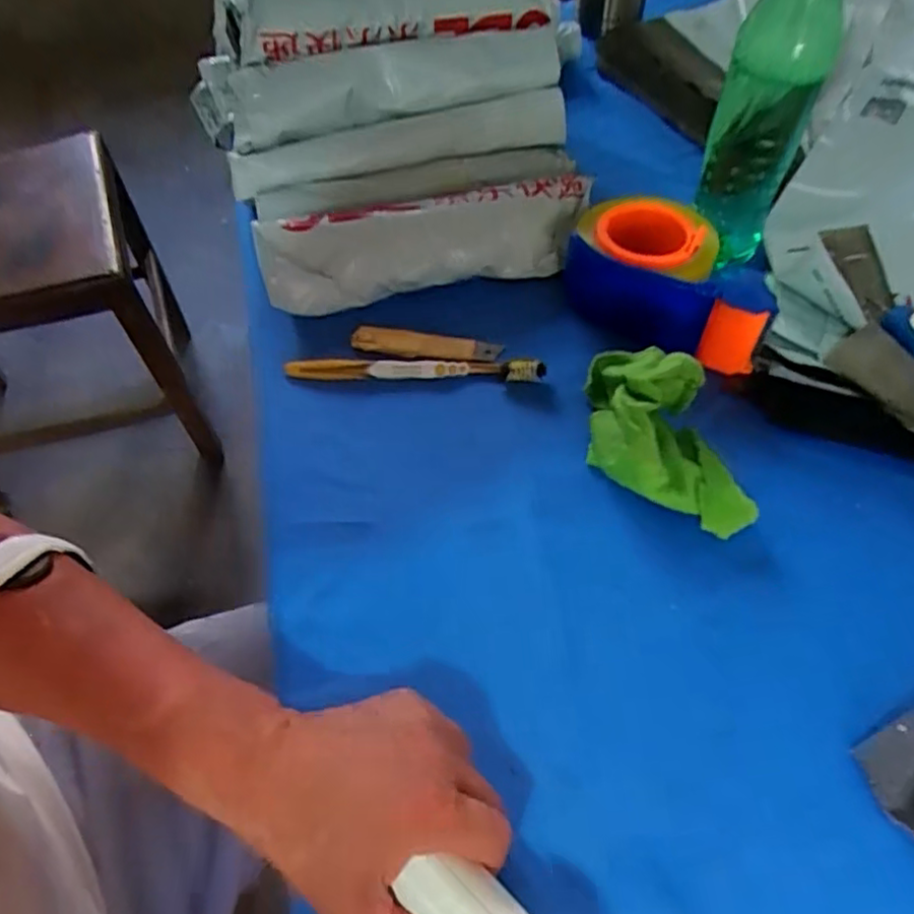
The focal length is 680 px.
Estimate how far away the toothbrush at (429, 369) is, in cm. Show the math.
Opposite edges: (284, 371), (545, 371)
Actual span across the view: about 18.4 cm
Span in pixels = 545 - 284 = 261 px
Distance = focal length * actual span / span in pixels = 680 * 18.4 / 261 = 47.9 cm
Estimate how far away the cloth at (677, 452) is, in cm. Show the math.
Opposite edges: (646, 348), (720, 539)
Actual span across the view: about 12.8 cm
Span in pixels = sqrt((720 - 646)^2 + (539 - 348)^2) = 205 px
Distance = focal length * actual span / span in pixels = 680 * 12.8 / 205 = 42.5 cm
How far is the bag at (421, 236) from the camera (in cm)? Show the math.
Opposite edges: (256, 252), (589, 203)
Actual span across the view: about 26.2 cm
Span in pixels = sqrt((589 - 256)^2 + (252 - 203)^2) = 337 px
Distance = focal length * actual span / span in pixels = 680 * 26.2 / 337 = 52.9 cm
